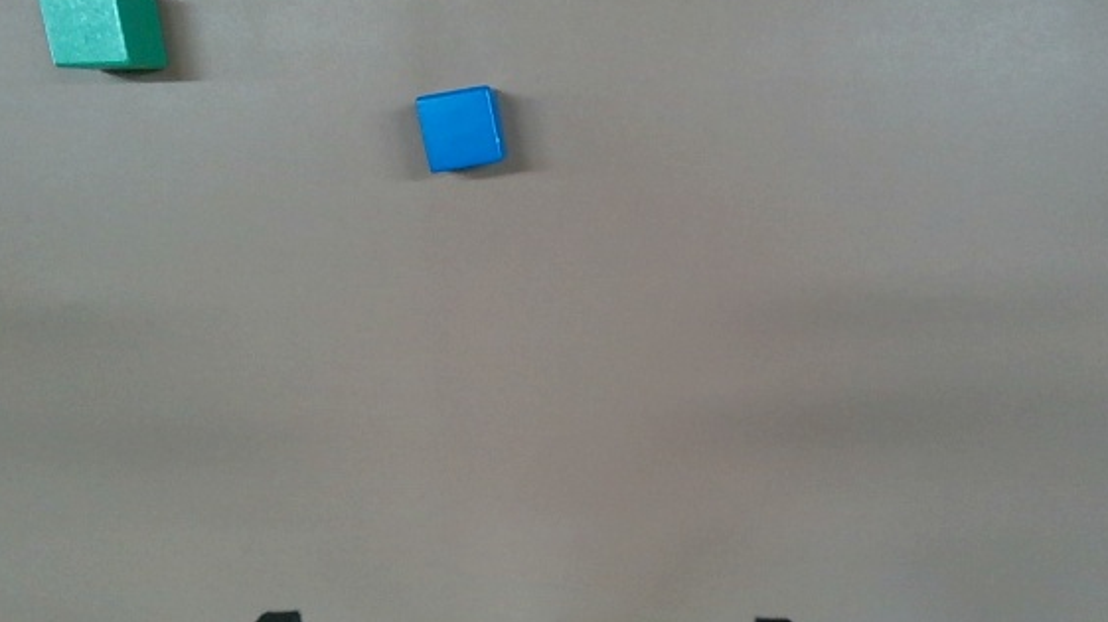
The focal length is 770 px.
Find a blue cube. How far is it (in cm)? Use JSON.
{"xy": [459, 129], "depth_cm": 50.9}
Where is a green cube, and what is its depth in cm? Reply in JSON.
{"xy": [101, 28], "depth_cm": 48.0}
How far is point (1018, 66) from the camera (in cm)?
54.5
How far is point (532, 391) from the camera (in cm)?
61.1
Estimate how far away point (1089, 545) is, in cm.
66.6
